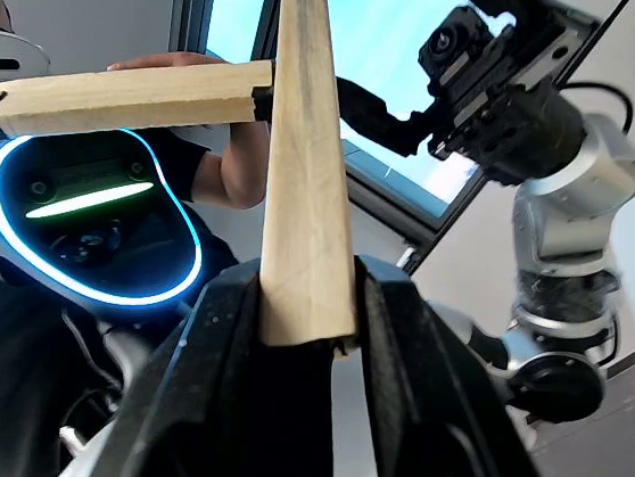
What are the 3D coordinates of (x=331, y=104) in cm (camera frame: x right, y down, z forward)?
(0.4, -4.2, 10.8)

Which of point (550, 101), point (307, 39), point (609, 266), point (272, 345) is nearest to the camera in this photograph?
point (272, 345)

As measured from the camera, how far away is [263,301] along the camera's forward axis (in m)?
0.078

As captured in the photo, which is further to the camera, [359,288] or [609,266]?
[609,266]

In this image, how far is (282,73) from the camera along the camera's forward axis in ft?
0.382

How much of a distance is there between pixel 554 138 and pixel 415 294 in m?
0.209

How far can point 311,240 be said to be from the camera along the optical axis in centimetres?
8.4

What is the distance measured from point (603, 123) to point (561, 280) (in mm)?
126

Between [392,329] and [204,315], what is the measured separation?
0.116ft

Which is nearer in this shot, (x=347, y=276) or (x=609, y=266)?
(x=347, y=276)

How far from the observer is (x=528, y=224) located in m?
0.271

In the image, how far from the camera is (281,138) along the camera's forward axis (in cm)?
10.2

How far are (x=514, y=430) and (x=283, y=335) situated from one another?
45 millimetres

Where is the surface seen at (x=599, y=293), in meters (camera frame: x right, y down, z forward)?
(0.238, 0.046, 0.286)

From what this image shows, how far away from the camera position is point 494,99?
7.90 inches

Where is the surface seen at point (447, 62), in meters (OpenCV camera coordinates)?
(0.079, -0.107, 0.211)

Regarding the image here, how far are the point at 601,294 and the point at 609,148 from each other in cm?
13.2

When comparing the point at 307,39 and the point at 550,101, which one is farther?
the point at 550,101

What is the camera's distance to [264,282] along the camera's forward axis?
7.9 centimetres

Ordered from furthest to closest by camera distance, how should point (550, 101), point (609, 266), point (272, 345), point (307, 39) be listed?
point (609, 266) > point (550, 101) > point (307, 39) > point (272, 345)

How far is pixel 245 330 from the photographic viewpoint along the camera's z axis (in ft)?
0.215

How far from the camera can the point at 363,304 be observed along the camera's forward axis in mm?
78

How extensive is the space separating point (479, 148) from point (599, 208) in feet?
0.351
